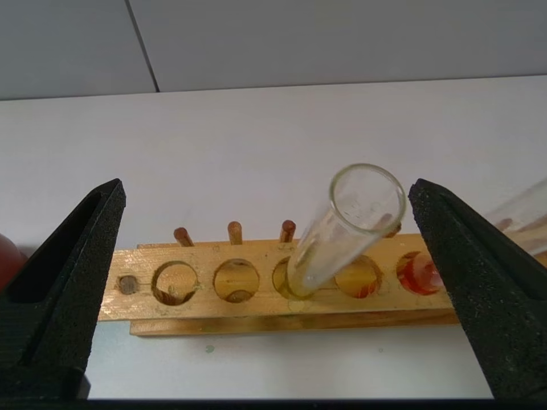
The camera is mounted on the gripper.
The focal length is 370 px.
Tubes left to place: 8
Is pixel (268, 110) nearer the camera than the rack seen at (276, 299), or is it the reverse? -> rack seen at (276, 299)
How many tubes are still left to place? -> 8 tubes
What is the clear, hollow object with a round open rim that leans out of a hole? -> It is a clear test tube.
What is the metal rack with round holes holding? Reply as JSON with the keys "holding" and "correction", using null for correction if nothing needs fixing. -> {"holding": "clear tubes", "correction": "the rack is made of wood, not metal"}
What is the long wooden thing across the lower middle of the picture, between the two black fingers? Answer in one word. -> Rack
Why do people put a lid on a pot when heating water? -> A lid keeps the heat in, so the water boils sooner.
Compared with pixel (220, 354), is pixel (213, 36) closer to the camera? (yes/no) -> No.
